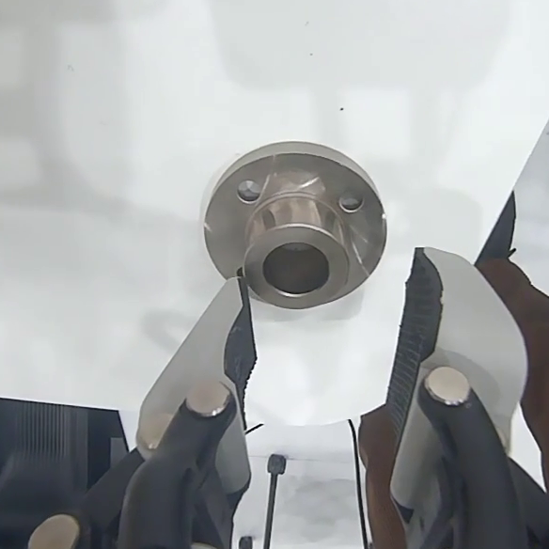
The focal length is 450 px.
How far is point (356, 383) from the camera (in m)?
0.20
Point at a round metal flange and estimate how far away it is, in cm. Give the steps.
Position in the image: (293, 214)
Edges: (221, 176), (370, 271)
Size in the image = √((370 - 221)² + (271 - 176)²) = 177 px
True size ≈ 5.3 cm
Distance from the camera = focal length · true size / size in the image = 450 · 5.3 / 177 = 13.5 cm
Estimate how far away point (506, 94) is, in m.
0.12
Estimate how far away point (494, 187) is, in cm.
13.8
